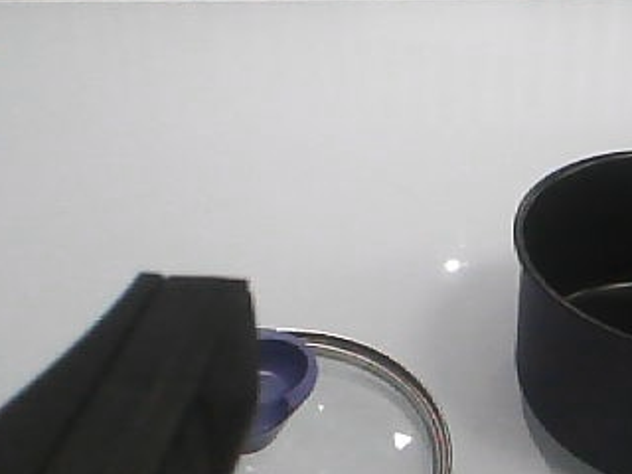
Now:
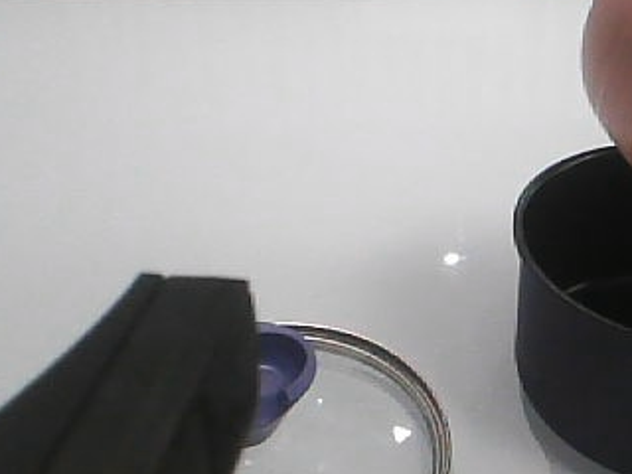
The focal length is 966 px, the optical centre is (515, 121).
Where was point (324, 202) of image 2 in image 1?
[326, 209]
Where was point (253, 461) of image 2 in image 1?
[255, 467]
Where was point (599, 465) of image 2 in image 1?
[599, 471]
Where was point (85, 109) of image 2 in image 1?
[88, 116]
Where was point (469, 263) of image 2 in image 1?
[469, 270]
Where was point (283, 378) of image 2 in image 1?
[284, 384]
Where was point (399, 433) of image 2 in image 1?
[400, 439]
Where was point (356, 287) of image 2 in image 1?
[357, 293]
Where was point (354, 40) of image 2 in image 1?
[355, 47]
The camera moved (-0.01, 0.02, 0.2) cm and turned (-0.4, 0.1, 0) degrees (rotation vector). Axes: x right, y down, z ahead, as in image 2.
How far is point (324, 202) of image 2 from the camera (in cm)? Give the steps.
Same point in image 1: (326, 209)
Lens distortion: small
Corrected for the turn = (326, 209) rotated by (0.4, -0.1, 0) degrees = (324, 202)
Shift in x = 324 - 324 = 0 px, too small to triangulate
Depth by eye ≈ 61.1 cm
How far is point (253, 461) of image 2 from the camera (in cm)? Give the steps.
Same point in image 1: (255, 467)
Lens distortion: small
Corrected for the turn = (255, 467) rotated by (0.4, -0.1, 0) degrees = (254, 460)
Shift in x = 254 - 253 = 1 px, too small to triangulate
Depth by eye ≈ 42.4 cm
